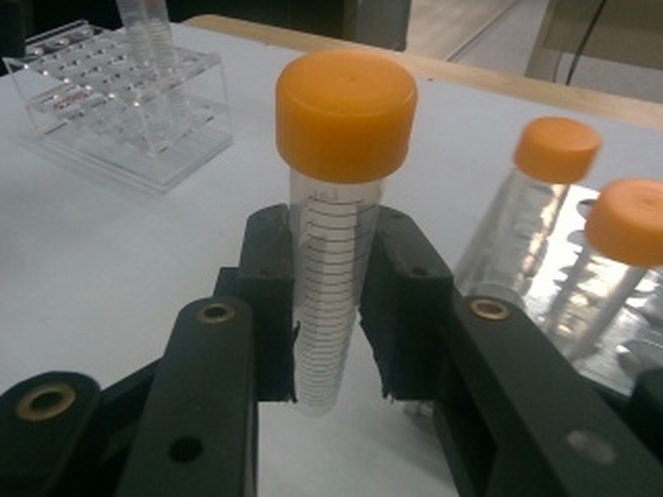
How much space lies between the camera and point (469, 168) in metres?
0.345

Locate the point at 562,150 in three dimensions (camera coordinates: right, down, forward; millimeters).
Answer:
(64, -27, 130)

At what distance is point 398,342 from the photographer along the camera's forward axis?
8.0cm

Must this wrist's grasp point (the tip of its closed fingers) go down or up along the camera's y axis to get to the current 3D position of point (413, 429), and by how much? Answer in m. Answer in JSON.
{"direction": "down", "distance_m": 0.073}

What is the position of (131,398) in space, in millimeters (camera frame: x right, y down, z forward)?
(-29, 22, 63)

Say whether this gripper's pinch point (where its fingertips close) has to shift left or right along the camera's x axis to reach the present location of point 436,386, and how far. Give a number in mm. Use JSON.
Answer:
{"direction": "right", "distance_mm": 20}

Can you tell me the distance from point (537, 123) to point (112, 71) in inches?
11.23

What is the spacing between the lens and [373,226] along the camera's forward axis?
0.265 feet

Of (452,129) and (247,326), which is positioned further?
(452,129)

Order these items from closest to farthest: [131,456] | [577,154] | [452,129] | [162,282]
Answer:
[131,456] → [577,154] → [162,282] → [452,129]

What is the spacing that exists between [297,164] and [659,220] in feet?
0.288

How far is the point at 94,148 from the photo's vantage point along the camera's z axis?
35.7 centimetres

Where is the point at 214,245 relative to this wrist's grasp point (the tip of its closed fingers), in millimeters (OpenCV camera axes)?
(-73, -8, 167)

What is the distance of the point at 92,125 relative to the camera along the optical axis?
325mm

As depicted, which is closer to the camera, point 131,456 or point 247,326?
point 131,456

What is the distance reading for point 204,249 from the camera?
10.93 inches

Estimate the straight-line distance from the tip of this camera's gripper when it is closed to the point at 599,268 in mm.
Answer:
69

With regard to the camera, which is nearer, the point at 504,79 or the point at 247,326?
the point at 247,326

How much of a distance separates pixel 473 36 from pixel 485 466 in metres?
2.753

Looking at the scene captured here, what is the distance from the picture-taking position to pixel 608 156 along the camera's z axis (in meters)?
0.360

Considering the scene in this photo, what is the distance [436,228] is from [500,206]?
99mm

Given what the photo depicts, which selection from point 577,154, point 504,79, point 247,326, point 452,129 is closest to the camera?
point 247,326

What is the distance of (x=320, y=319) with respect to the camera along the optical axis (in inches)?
3.62

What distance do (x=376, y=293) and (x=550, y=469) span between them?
0.046 metres

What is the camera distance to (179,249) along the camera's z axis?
27.7 cm

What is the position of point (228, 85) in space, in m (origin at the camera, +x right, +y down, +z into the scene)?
(-0.103, -0.163, 0.443)

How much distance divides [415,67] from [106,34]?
32.7 cm
